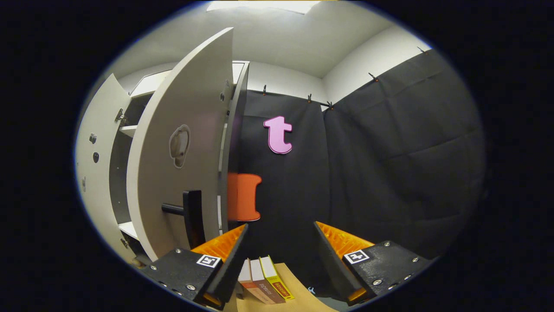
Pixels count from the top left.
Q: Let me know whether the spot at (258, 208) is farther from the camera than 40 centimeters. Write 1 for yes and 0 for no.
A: 1
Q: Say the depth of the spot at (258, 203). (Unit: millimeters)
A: 748 millimeters.
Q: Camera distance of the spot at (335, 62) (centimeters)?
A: 132.6 centimeters.
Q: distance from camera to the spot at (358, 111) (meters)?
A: 0.719 meters.
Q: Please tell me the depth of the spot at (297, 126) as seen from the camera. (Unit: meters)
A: 0.925 meters.
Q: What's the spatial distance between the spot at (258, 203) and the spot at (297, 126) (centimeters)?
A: 62.3 centimeters.
